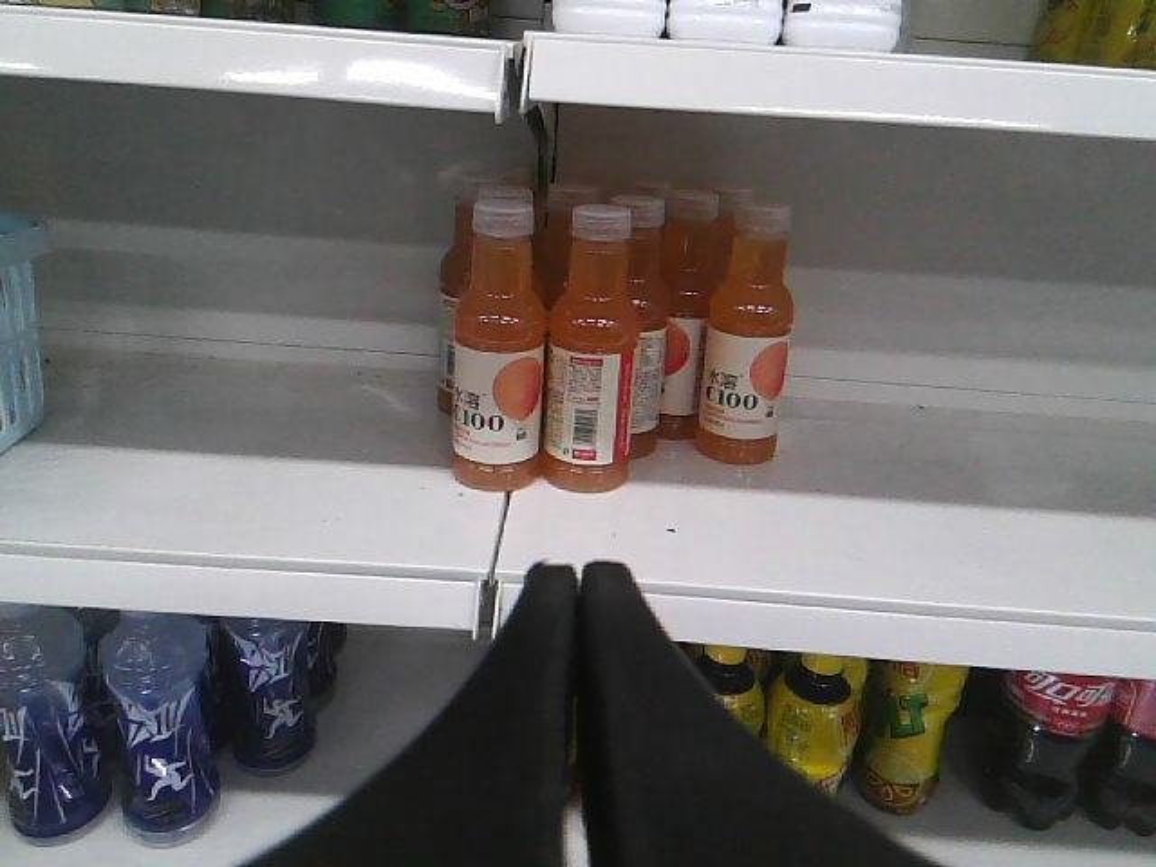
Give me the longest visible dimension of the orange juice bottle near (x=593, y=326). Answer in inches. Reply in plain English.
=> The length of the orange juice bottle near (x=593, y=326) is about 7.8 inches.
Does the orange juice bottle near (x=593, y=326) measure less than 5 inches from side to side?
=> yep
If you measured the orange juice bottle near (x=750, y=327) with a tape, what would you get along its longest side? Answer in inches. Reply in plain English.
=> Based on the photo, the length of the orange juice bottle near (x=750, y=327) is estimated at 7.7 inches.
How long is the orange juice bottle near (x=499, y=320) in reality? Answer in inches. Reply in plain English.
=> A ruler laid along the orange juice bottle near (x=499, y=320) would read about 7.8 inches.
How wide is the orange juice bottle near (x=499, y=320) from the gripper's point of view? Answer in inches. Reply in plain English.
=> The true width of the orange juice bottle near (x=499, y=320) is 2.3 inches.
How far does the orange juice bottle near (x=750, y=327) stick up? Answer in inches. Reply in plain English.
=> The orange juice bottle near (x=750, y=327) stands 7.3 inches high.
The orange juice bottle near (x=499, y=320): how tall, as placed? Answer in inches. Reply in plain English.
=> The orange juice bottle near (x=499, y=320) stands 7.5 inches high.
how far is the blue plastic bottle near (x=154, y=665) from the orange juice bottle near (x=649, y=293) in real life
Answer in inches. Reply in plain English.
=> The Euclidean distance from the orange juice bottle near (x=649, y=293) to the blue plastic bottle near (x=154, y=665) measures 17.4 inches.
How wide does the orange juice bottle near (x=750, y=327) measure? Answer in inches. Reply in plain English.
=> For the orange juice bottle near (x=750, y=327), the width is 2.2 inches.
